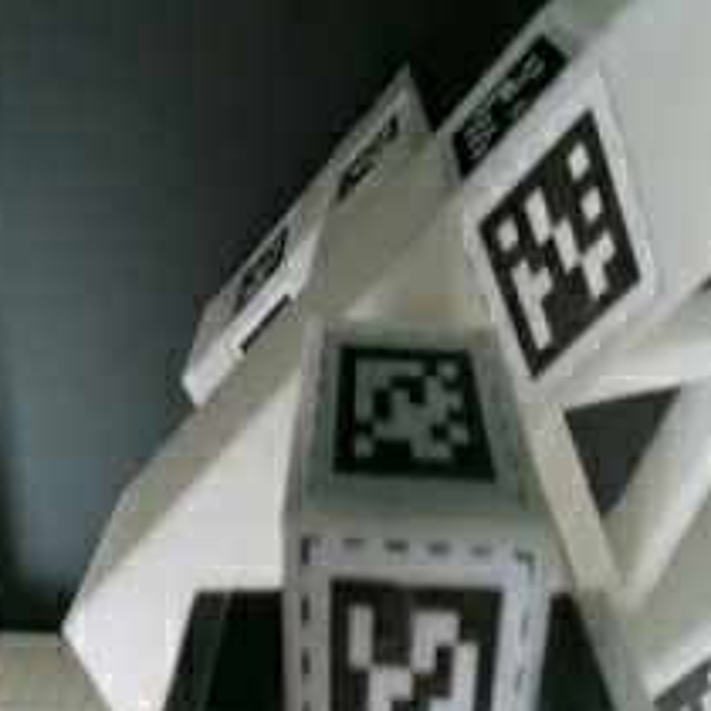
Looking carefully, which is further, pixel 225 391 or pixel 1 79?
pixel 1 79

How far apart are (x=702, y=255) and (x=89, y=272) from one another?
7.81 inches

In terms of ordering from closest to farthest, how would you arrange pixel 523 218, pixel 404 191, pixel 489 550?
pixel 489 550 < pixel 523 218 < pixel 404 191

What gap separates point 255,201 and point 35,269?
3.47 inches

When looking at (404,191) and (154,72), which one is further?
(154,72)

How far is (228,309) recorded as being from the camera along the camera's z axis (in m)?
0.19

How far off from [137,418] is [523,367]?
6.87 inches

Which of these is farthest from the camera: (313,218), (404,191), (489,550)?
(313,218)

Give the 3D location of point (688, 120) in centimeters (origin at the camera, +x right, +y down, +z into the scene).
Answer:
(5.2, -2.1, 8.2)

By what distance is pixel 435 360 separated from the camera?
77 mm

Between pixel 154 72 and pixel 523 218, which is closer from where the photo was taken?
pixel 523 218

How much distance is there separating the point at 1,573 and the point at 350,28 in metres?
0.21

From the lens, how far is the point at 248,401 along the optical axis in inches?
4.35

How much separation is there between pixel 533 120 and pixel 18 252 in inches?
7.79

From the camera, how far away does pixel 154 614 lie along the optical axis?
0.384 ft

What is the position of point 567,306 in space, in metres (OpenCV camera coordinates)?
(0.036, -0.005, 0.091)

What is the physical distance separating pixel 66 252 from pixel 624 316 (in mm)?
194

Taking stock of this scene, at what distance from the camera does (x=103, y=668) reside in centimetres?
12.1

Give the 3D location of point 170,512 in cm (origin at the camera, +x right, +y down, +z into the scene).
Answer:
(-3.8, 1.8, 11.1)

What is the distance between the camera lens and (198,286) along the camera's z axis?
0.20 metres

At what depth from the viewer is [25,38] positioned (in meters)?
0.19

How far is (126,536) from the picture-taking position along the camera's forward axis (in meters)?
0.12

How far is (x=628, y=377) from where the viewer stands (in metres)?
0.10
